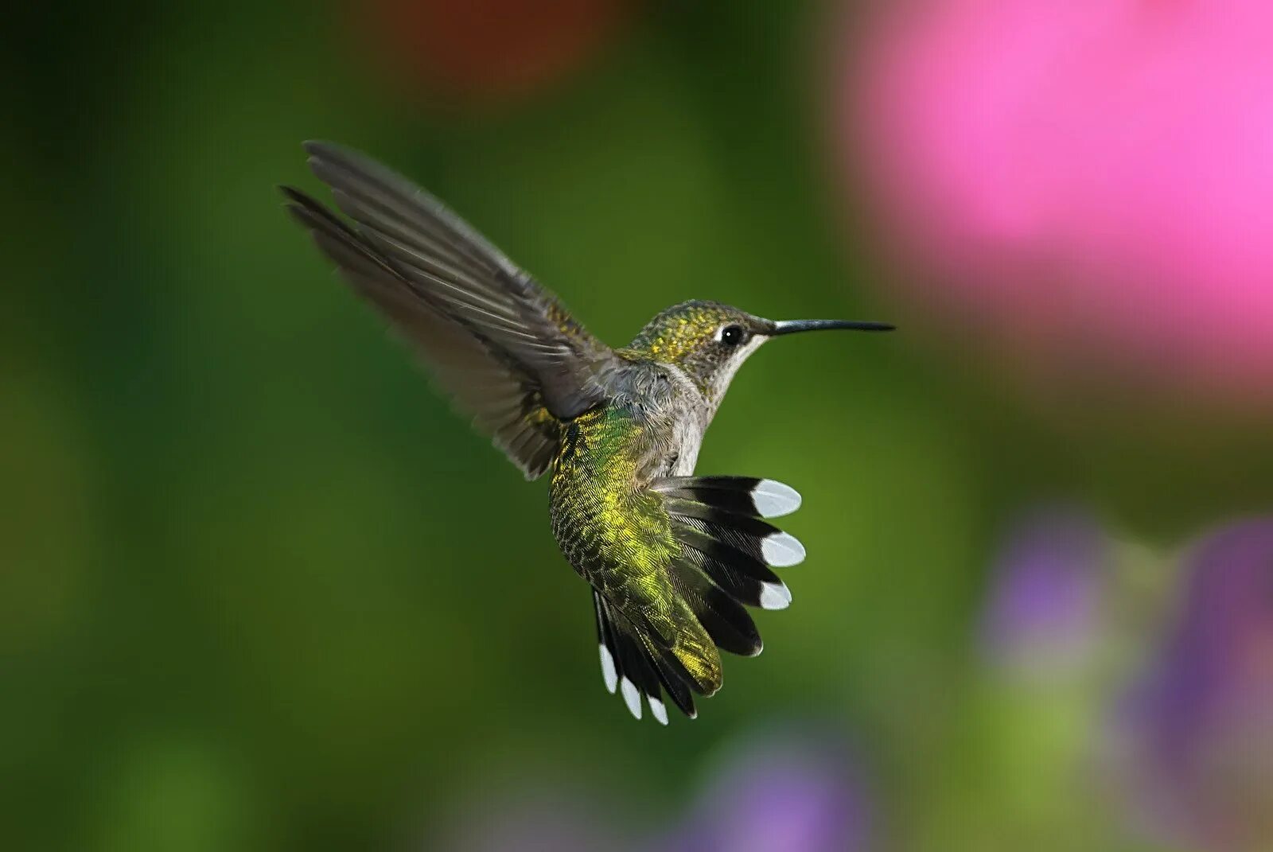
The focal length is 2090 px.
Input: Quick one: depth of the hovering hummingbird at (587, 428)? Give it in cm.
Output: 24.1 cm or so.
